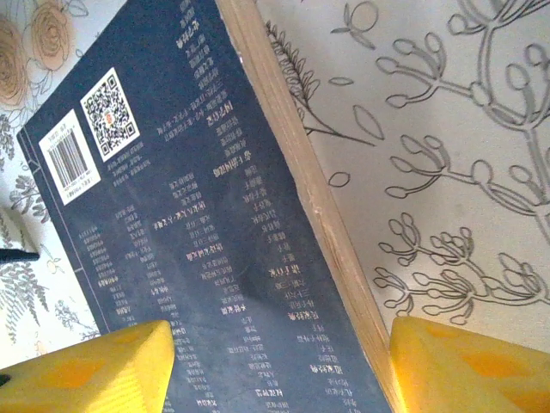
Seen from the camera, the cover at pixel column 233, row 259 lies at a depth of 10.4cm.
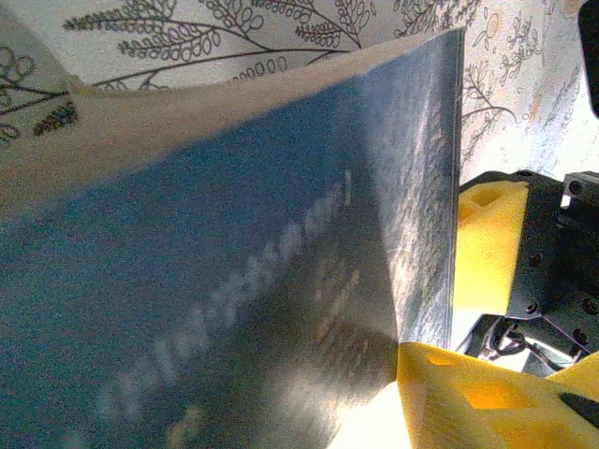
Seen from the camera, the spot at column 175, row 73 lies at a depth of 6.7cm.
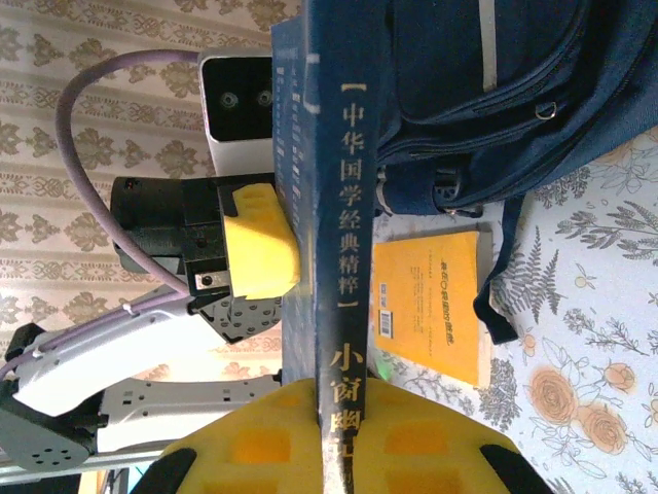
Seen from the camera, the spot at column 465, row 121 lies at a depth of 30.4cm.
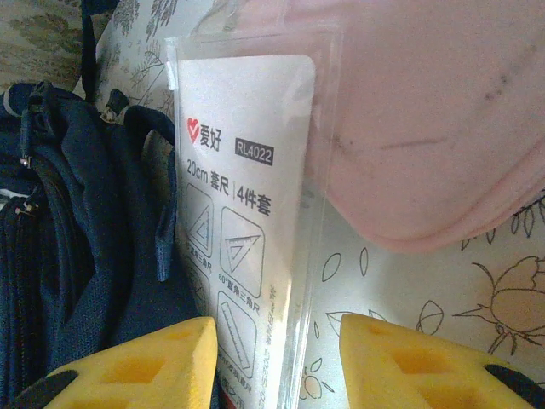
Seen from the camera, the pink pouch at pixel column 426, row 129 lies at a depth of 8.8cm.
